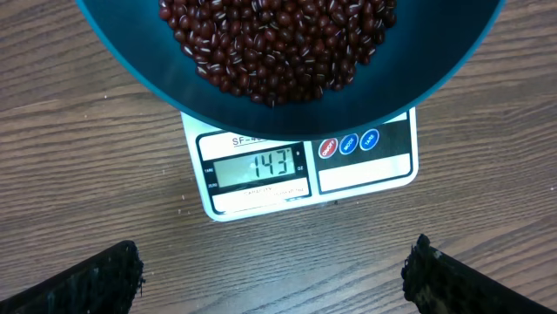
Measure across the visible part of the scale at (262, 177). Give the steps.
Actual size ~ 15.3 cm
Opposite edges: (193, 167), (417, 162)
Size in the image = sqrt((417 - 193)**2 + (167 - 162)**2) = 224 px
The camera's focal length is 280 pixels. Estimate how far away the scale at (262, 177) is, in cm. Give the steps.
Distance from the camera = focal length * actual size / size in the image = 280 * 15.3 / 224 = 19.1 cm
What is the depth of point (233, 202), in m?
0.193
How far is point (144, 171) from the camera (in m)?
0.202
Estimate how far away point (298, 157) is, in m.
0.190
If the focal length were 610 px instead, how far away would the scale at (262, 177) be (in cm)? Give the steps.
Distance from the camera = focal length * actual size / size in the image = 610 * 15.3 / 224 = 41.7 cm
